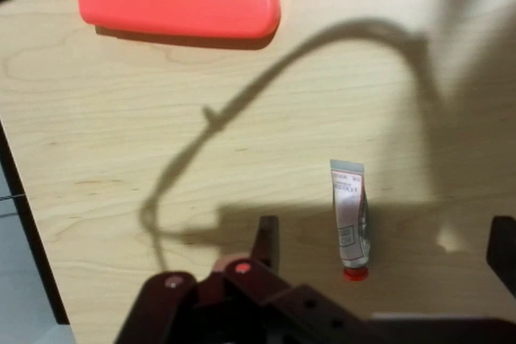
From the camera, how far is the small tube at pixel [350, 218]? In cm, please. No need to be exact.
around 24 centimeters
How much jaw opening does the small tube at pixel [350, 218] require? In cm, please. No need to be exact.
around 2 centimeters
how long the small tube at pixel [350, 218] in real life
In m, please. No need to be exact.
around 0.08 meters
